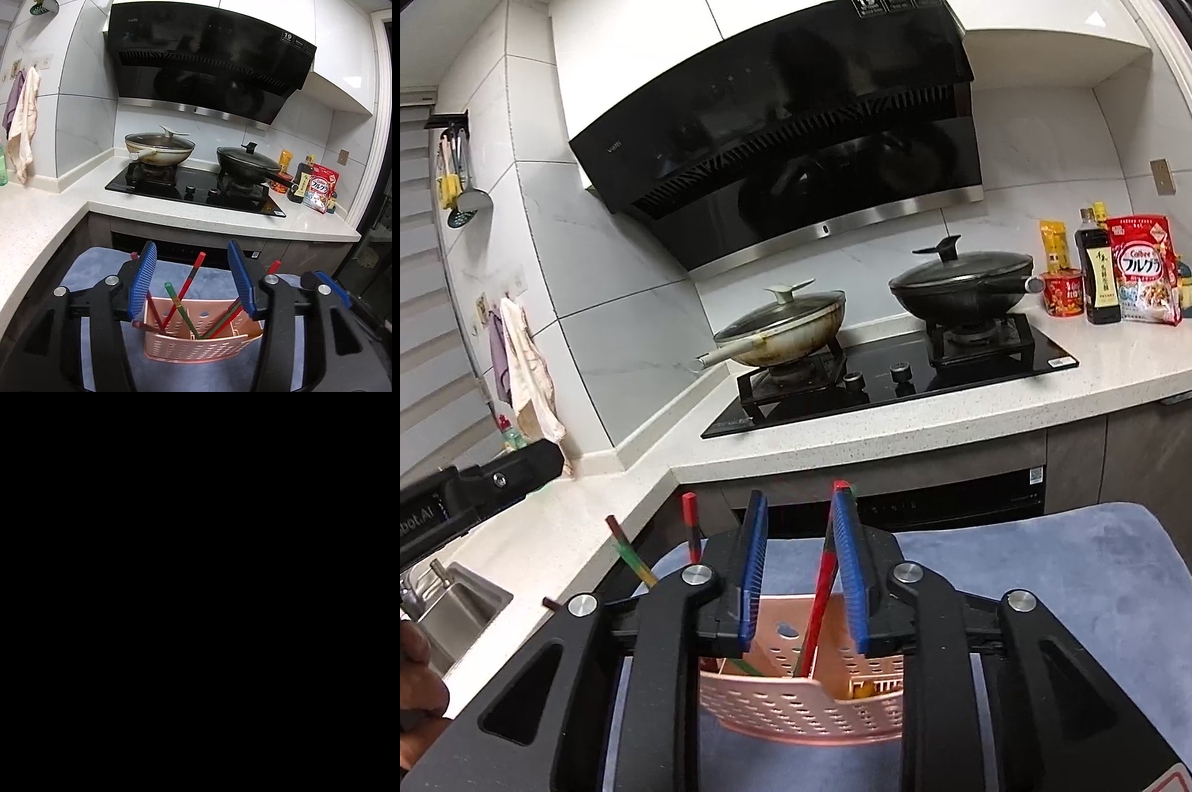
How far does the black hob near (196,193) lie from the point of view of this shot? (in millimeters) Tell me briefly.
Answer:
778 mm from the camera.
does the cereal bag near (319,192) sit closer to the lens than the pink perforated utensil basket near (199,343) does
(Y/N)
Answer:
N.
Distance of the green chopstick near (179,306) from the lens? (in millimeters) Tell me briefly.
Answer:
Around 187 mm.
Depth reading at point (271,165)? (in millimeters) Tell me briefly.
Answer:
Approximately 768 mm.
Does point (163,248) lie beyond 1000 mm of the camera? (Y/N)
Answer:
N.
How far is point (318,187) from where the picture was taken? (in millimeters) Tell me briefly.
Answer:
I'd estimate 890 mm.
